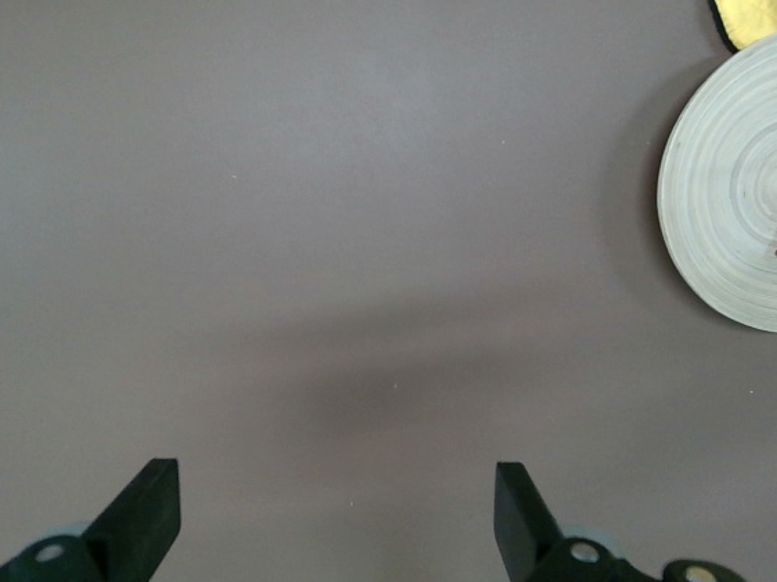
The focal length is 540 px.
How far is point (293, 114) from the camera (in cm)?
53.9
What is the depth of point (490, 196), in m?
0.547
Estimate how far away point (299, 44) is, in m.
0.529
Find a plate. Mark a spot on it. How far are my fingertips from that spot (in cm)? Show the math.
Where the fingertips would meet: pixel (339, 472), depth ≈ 16.4 cm
Plate: pixel (736, 166), depth ≈ 52.2 cm
Ahead = object depth − fingertip depth = 52.2 − 16.4 = 35.8 cm
Right of the fingertips ≈ 36.7 cm
Down from the fingertips ≈ -16.4 cm
Total distance = √(ahead² + right² + down²) = √(35.8² + 36.7² + (-16.4)²) = 53.8 cm
